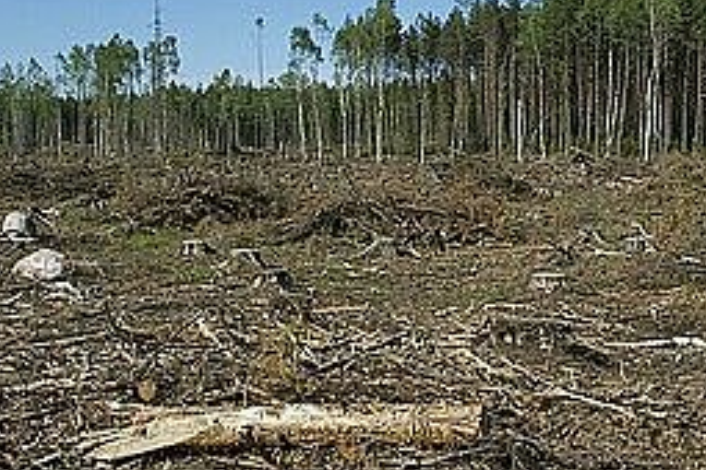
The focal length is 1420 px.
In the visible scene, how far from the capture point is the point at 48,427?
8211 millimetres

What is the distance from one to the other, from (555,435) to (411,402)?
0.91 metres

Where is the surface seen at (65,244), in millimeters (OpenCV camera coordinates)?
(-3938, 143, 20086)

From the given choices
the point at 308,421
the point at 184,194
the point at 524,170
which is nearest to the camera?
the point at 308,421

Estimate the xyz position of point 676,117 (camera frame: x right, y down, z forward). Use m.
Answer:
(16.32, -5.96, 70.89)

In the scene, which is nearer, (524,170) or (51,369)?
(51,369)

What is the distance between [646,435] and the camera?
8.44 metres

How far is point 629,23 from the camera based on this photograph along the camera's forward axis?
207 feet

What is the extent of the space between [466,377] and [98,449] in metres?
3.03

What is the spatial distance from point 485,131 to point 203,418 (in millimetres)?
67064

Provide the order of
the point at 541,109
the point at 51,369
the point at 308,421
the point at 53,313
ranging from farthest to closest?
1. the point at 541,109
2. the point at 53,313
3. the point at 51,369
4. the point at 308,421

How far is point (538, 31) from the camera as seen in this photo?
6681cm

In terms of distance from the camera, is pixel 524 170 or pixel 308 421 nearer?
pixel 308 421

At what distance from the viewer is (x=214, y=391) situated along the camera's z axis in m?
8.75

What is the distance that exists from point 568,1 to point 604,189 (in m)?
40.2

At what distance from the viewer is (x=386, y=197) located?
71.1 ft

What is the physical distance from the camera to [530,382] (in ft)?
31.7

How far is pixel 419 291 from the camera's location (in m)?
14.9

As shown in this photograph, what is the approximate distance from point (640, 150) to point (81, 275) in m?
47.9

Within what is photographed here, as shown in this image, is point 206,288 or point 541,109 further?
point 541,109

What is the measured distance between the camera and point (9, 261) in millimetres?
17597

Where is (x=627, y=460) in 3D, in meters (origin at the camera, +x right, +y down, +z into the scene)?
(1.53, 1.26, 7.83)

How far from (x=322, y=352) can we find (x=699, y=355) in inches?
119
